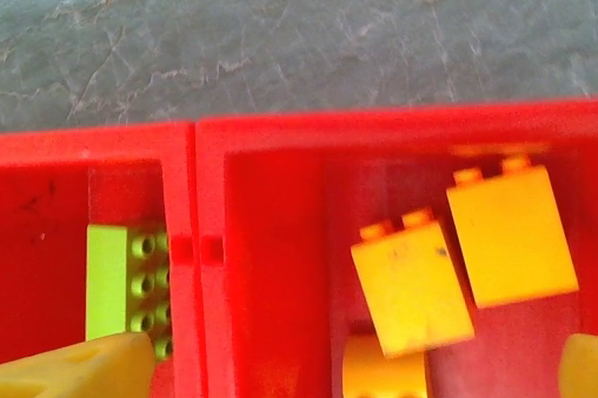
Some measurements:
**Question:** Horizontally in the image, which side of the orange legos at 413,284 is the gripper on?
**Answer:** Left

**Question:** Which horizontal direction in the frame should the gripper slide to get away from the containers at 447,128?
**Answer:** Left

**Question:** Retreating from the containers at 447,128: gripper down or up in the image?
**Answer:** Down

